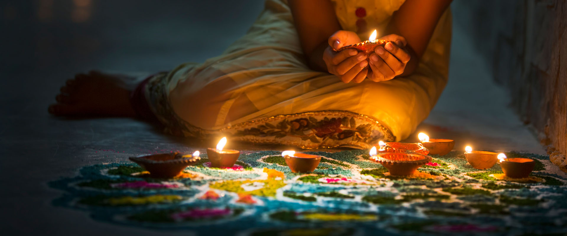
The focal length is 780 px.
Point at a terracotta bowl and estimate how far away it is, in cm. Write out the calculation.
Pixel: (164, 163)
Edges: (130, 160), (200, 159)
Size in pixels = √((200 - 130)² + (160 - 159)²) = 70 px
Physical size ≈ 12.0 cm
Distance = focal length × physical size / size in pixels = 780 × 12.0 / 70 = 133.7 cm
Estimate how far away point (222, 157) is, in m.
1.432
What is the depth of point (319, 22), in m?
1.750
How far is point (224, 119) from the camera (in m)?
1.734
